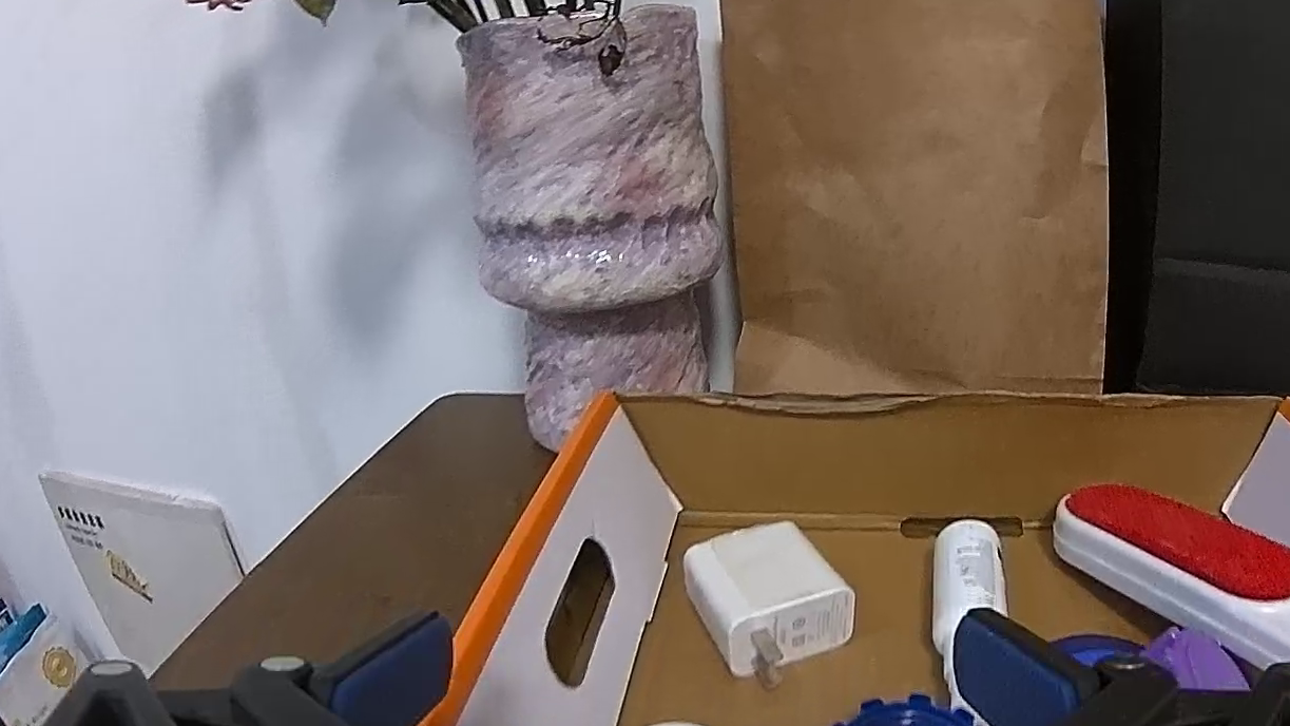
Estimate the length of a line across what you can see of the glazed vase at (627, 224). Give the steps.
Real size ≈ 12.1 cm
Endpoints: (481, 238), (713, 216)
Size in the image = √((713 - 481)² + (238 - 216)²) = 233 px
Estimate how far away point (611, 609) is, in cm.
28.1
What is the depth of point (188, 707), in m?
0.08
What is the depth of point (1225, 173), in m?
0.30
